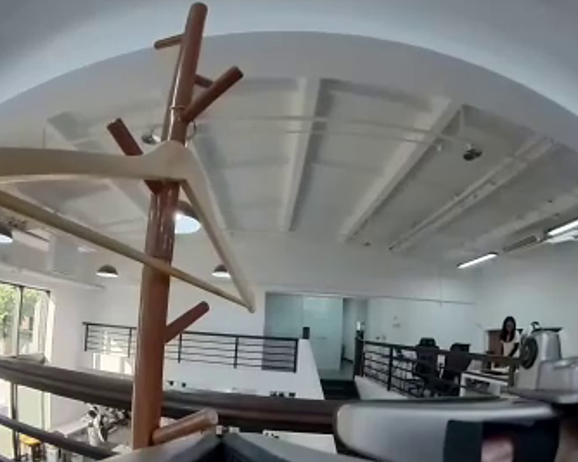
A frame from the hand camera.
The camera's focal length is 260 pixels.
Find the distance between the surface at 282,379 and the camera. Its depth is about 18.0 feet.
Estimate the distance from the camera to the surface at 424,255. Roughly 23.4 feet from the viewpoint.
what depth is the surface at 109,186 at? The surface at 109,186 sits about 13.6 feet away.
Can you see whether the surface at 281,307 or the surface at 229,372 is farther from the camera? That would be the surface at 281,307.
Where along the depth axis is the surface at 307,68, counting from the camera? About 4.1 feet from the camera.
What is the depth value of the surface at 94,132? Maybe 9.8 feet.
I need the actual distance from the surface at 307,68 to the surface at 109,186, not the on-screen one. About 14.3 feet.
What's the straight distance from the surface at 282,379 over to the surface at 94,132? About 19.8 feet, straight-line.
